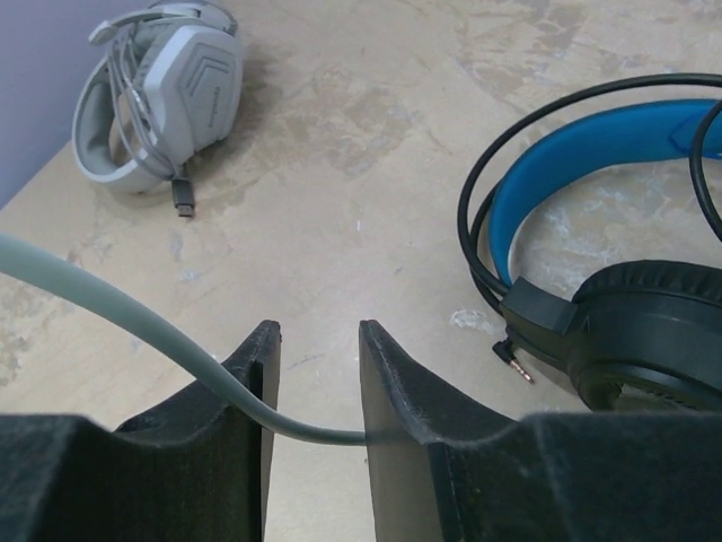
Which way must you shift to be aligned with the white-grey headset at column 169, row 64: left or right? left
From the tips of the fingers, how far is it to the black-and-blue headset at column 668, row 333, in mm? about 136 mm
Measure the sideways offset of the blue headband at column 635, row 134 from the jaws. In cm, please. right 18.6 cm
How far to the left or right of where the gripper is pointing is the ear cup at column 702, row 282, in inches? right 5.8 in
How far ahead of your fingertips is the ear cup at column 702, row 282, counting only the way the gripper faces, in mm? about 34 mm
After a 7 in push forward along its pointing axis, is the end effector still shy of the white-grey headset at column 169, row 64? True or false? true
